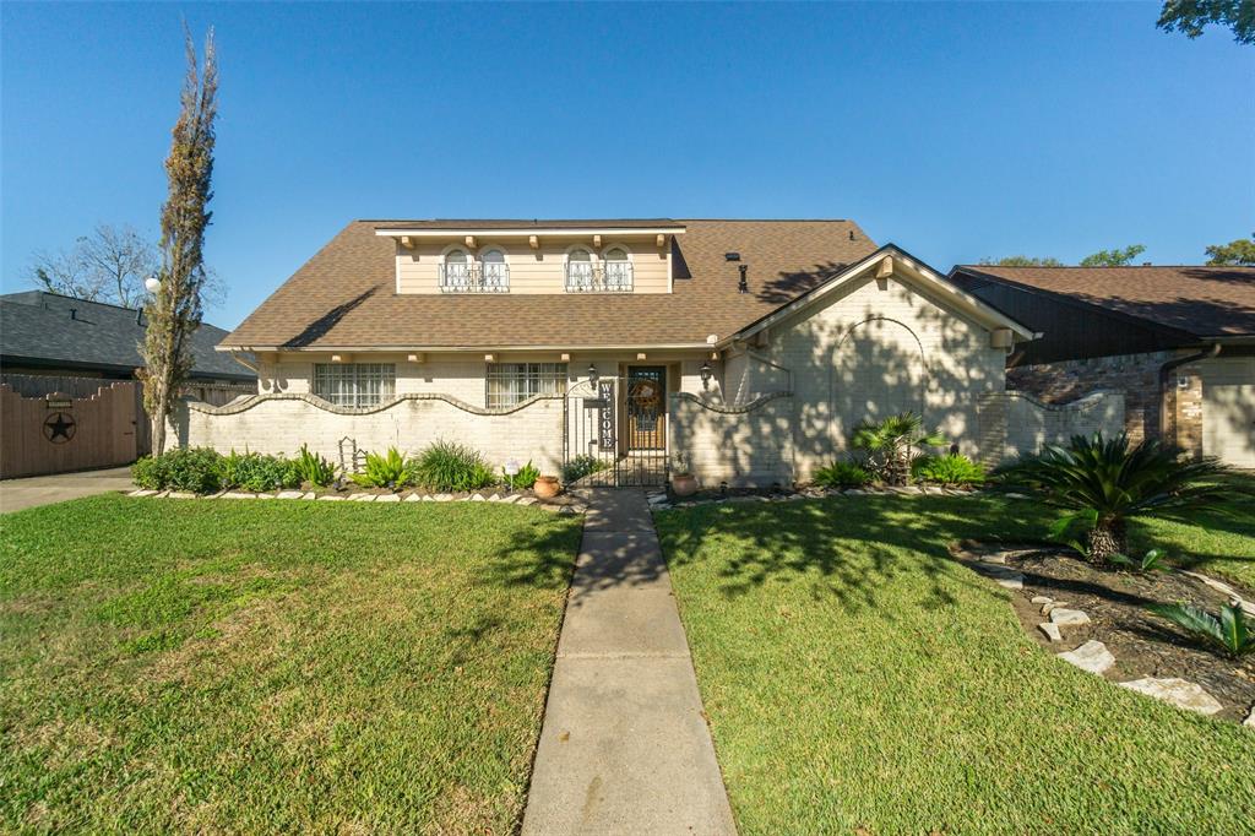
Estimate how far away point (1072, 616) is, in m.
4.156
